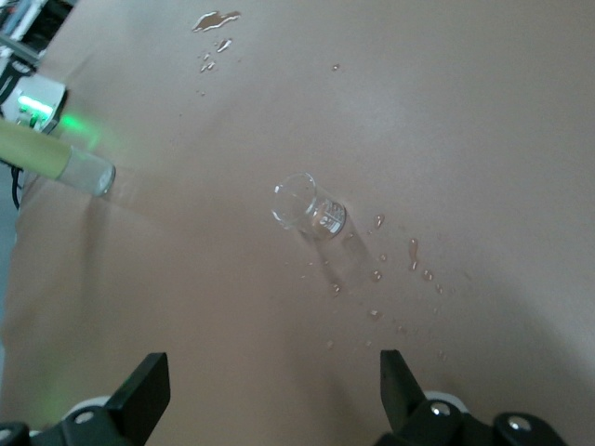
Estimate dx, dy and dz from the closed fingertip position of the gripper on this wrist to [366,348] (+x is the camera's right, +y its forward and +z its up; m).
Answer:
(0.067, 0.139, -0.045)

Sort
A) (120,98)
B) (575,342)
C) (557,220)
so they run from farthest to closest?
(120,98) → (557,220) → (575,342)

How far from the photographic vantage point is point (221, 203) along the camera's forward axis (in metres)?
0.478

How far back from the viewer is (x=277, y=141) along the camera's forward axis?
17.83 inches

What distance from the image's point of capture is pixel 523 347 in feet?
0.790

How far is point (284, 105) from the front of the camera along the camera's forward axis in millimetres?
469

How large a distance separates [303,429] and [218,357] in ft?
0.419

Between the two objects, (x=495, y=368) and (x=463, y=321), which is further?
(x=463, y=321)

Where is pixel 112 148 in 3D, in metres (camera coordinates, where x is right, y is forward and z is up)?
(-0.393, 0.753, 0.161)

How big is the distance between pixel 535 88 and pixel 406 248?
0.544ft

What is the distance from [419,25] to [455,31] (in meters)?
0.043

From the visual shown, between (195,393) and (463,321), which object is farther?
(195,393)

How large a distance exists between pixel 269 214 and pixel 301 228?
0.054 meters

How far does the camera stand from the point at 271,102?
486 millimetres

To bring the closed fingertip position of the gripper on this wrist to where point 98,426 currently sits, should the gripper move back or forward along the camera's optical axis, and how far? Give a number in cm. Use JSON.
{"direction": "back", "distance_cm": 6.6}

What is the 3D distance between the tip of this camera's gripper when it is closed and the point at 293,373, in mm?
188

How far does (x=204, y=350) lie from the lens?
1.343ft

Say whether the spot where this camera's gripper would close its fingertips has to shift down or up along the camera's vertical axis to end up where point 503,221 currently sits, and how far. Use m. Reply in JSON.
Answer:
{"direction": "up", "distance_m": 0.062}

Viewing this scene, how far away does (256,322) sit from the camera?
0.379 metres

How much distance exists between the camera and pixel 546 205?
0.259 meters

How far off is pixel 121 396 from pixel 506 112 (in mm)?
329

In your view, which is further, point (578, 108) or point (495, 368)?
point (578, 108)

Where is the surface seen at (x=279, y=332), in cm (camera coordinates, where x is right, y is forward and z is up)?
(-2.0, 35.9, -10.7)

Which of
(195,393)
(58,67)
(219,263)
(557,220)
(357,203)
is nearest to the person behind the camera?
(557,220)

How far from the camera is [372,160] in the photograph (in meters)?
0.360

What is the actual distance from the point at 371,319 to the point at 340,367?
1.96 inches

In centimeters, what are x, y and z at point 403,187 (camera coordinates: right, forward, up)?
(9.5, 33.1, 3.4)
